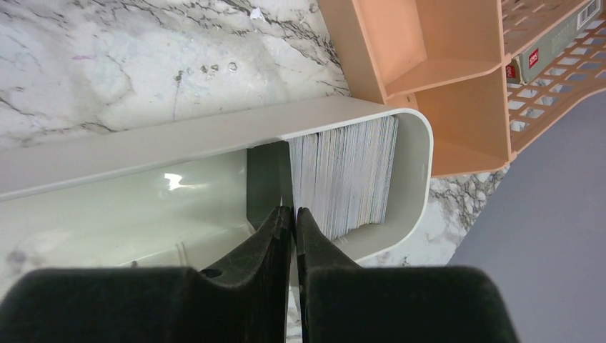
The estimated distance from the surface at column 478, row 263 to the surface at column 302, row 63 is 14.6 inches.
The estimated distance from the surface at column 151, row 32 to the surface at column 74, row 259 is 6.1 inches.
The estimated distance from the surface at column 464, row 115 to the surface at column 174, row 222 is 9.4 inches.
